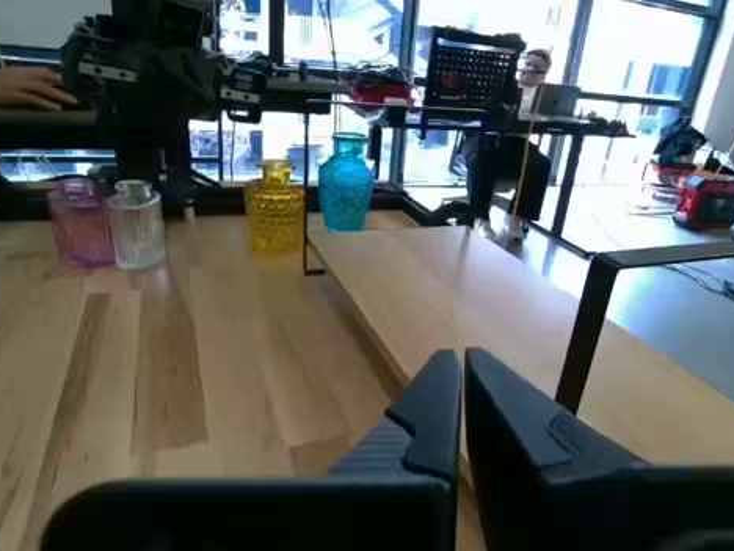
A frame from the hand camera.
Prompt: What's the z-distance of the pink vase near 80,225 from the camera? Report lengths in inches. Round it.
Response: Roughly 20 inches

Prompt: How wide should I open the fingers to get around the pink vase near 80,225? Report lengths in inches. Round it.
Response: Roughly 2 inches

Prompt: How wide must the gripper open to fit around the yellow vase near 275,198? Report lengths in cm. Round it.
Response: Roughly 7 centimeters

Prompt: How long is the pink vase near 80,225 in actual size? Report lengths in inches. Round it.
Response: Roughly 3 inches

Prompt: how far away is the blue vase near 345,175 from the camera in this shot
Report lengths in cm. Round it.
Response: Roughly 64 centimeters

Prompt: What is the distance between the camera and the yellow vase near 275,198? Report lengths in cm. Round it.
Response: Roughly 59 centimeters

